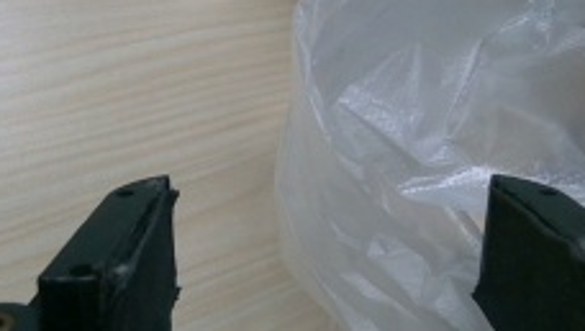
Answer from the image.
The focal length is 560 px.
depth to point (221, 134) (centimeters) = 26.3
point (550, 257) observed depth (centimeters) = 8.0
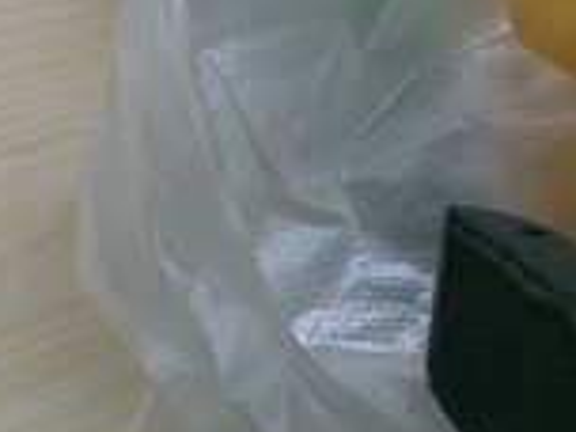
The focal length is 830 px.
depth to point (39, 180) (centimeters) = 25.2
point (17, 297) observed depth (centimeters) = 21.8
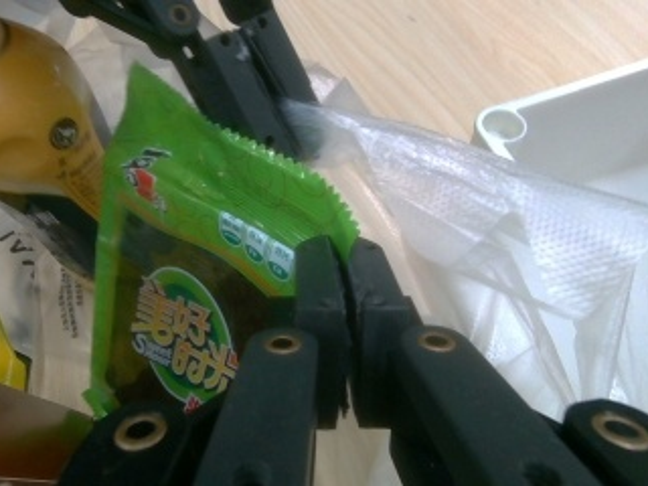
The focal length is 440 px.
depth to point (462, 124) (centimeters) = 28.5
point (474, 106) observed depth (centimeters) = 29.2
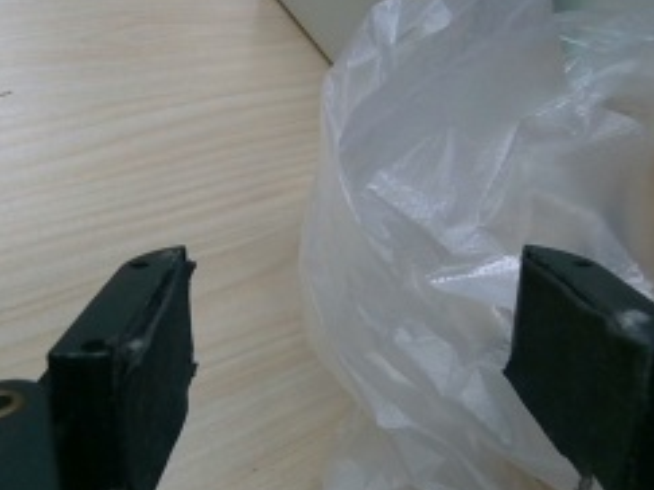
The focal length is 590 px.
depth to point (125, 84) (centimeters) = 29.7
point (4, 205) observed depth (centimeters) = 23.0
